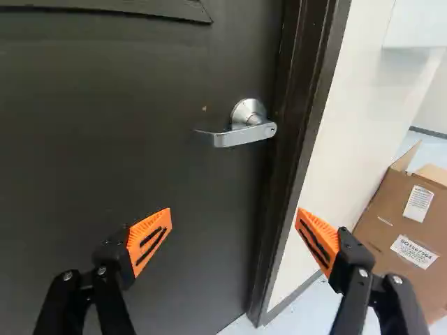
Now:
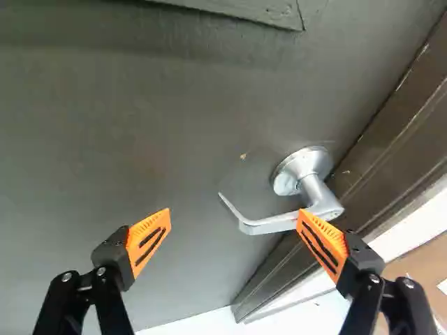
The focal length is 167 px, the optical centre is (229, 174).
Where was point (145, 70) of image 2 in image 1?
[137, 51]
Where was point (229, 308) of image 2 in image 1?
[245, 316]
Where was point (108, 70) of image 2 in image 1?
[117, 52]
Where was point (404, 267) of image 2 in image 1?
[374, 213]
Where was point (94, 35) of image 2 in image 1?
[110, 34]
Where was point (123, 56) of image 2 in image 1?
[125, 44]
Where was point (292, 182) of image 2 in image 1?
[243, 125]
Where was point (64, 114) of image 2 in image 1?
[90, 82]
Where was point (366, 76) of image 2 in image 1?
[258, 47]
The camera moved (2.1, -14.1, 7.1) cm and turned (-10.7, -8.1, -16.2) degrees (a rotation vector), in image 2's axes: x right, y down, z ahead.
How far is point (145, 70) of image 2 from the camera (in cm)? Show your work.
Same point in image 1: (137, 51)
Lens distortion: small
Without the rotation = (137, 51) rotated by (10.7, 8.1, 16.2) degrees = (198, -18)
Disparity in y = -18 - 70 = -88 px
Pixels from centre = -18 - 174 = -192 px
Depth = (focal length * move down - pixels from centre * move ahead) / disparity = (167 * (-14.1) - (-192) * 7.1) / (-88) = (-2354.7 - (-1363.2)) / (-88) = -991.5 / (-88) = 11.3 cm
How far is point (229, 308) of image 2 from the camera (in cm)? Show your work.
Same point in image 1: (245, 316)
Lens distortion: small
Without the rotation = (245, 316) rotated by (10.7, 8.1, 16.2) degrees = (234, 272)
Disparity in y = 272 - 308 = -36 px
Pixels from centre = 272 - 174 = 98 px
Depth = (focal length * move down - pixels from centre * move ahead) / disparity = (167 * (-14.1) - 98 * 7.1) / (-36) = (-2354.7 - 695.8) / (-36) = -3050.5 / (-36) = 84.7 cm
